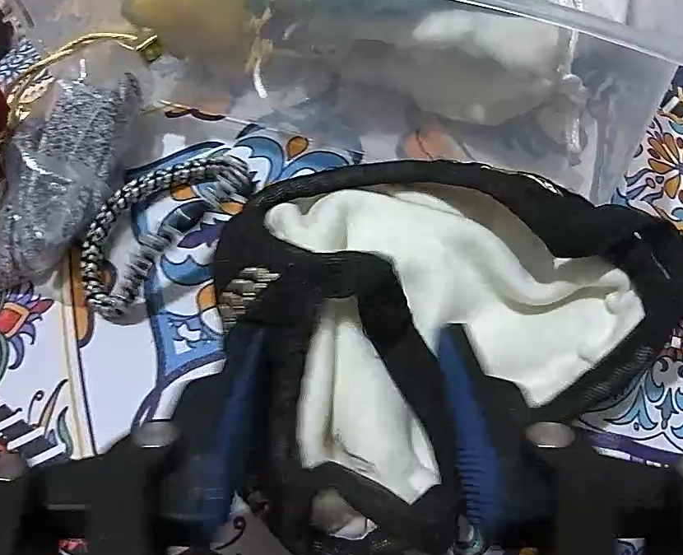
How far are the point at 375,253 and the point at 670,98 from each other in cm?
15.2

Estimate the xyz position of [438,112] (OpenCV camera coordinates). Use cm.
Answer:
(2.7, -4.5, 13.4)

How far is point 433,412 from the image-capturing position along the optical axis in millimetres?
103

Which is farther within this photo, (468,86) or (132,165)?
(132,165)

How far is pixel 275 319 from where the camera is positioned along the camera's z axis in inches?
4.52

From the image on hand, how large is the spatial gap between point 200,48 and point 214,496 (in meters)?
0.139

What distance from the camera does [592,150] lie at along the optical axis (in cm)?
11.8

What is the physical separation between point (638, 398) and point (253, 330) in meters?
0.103

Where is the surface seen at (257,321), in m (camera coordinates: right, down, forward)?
(-0.019, 0.010, 0.115)

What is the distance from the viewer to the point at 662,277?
0.352 ft

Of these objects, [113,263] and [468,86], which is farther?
[113,263]

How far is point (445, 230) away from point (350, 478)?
61 mm

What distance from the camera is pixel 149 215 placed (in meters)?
0.170

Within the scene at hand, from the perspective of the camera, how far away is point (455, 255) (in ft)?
0.388

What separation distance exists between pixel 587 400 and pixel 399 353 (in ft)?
0.145

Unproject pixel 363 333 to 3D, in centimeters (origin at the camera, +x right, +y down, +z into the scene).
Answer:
(0.5, 1.3, 11.3)

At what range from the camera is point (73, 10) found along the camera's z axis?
15.7 cm

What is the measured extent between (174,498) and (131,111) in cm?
14.1

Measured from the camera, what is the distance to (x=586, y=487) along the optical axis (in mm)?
65

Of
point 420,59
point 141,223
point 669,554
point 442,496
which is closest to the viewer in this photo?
point 669,554

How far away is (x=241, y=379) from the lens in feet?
0.319

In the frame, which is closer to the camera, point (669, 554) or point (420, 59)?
point (669, 554)

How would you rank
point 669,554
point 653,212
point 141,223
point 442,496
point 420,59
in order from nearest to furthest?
point 669,554 → point 442,496 → point 420,59 → point 653,212 → point 141,223
